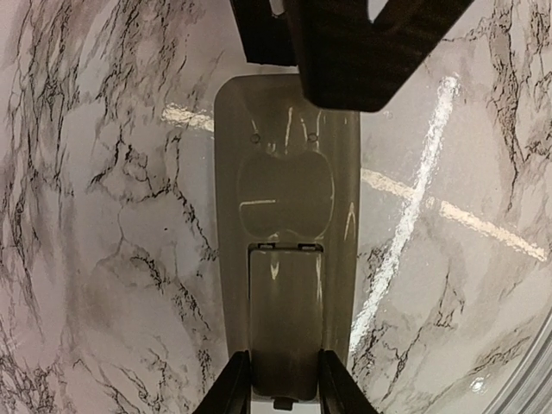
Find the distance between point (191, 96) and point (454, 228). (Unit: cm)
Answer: 12.0
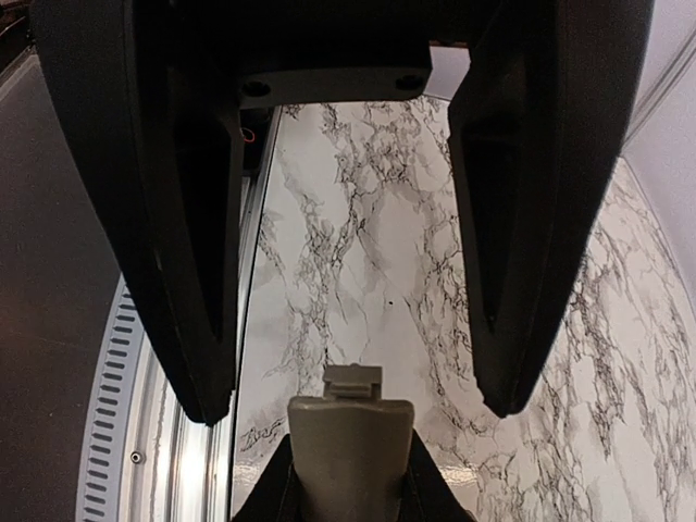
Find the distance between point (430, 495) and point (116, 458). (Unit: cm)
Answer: 28.3
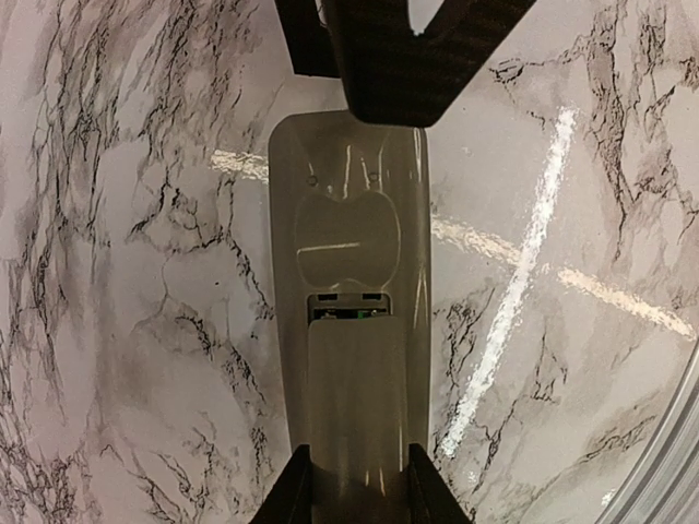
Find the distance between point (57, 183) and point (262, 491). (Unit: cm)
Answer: 17.4
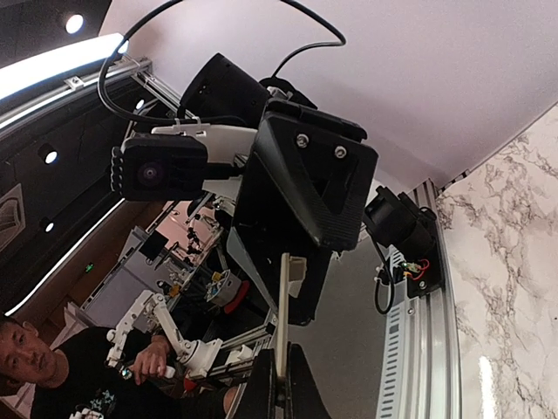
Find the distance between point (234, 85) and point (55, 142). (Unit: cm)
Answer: 342.8
